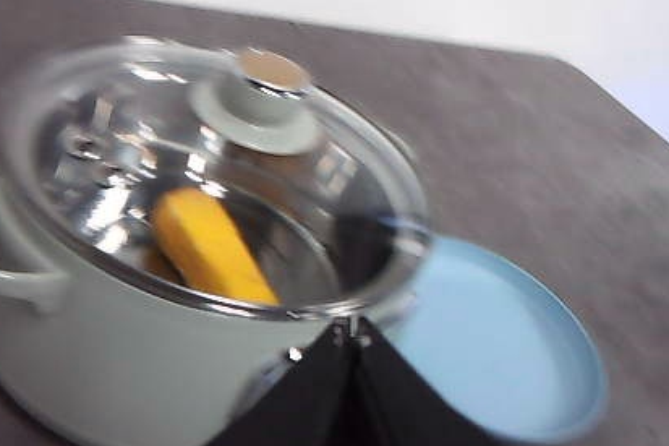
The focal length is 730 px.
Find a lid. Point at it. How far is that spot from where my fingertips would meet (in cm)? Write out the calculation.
Where the fingertips would meet: pixel (350, 341), depth ~ 13.3 cm
Lid: pixel (91, 141), depth ~ 41.3 cm
Ahead = object depth - fingertip depth = 41.3 - 13.3 = 28.0 cm
Right of the fingertips ~ -14.5 cm
Down from the fingertips ~ -5.5 cm
Distance = sqrt(ahead**2 + right**2 + down**2) = sqrt(28.0**2 + (-14.5)**2 + (-5.5)**2) = 32.0 cm
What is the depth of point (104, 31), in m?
0.751
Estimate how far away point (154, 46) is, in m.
0.462
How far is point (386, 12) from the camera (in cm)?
104.5
